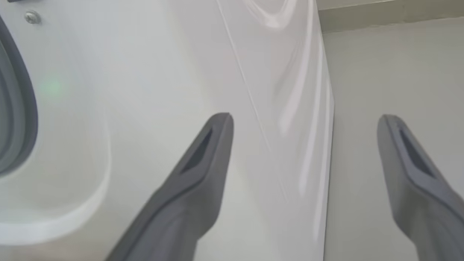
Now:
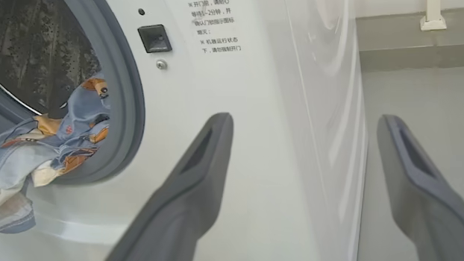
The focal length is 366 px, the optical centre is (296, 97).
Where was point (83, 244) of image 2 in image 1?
[6, 246]
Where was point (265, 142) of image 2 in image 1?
[179, 109]
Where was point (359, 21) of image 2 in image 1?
out of view
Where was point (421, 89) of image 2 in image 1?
[387, 47]
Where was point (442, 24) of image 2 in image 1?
out of view
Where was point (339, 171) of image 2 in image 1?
[295, 139]
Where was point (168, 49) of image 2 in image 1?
out of view
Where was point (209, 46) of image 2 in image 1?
out of view
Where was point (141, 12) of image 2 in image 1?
out of view
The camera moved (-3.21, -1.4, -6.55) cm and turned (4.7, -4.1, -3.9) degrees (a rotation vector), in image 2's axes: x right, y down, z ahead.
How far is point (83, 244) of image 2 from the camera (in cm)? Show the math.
In image 1: (6, 246)
Lens distortion: too large to triangulate
Depth by eye ≈ 47.1 cm
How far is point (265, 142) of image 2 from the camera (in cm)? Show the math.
In image 1: (179, 109)
Lens distortion: small
Without the rotation = (179, 109) rotated by (-4.7, 4.1, 3.9) degrees = (205, 132)
Parallax in x = 205 − 265 = -60 px
Pixels from centre = 205 − 296 = -91 px
Depth = (focal length × move right − pixels from centre × move ahead) ÷ parallax = (366 × (-3.21) − (-91) × (-6.55)) ÷ (-60) = (-1174.86 − 596.05) ÷ (-60) = -1770.91 ÷ (-60) = 29.5 cm
